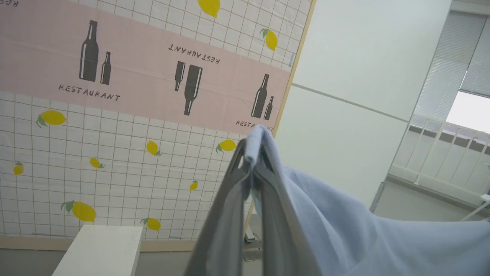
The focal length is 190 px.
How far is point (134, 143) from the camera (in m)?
0.671
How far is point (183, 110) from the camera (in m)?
0.686
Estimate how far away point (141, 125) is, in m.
0.660
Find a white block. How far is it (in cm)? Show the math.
Position in the image: (102, 253)
Edge pixels: (67, 250), (139, 250)
Size in the image = 139 − 67 = 72 px
True size ≈ 22.8 cm
Depth = focal length × true size ÷ size in the image = 190 × 22.8 ÷ 72 = 60.2 cm
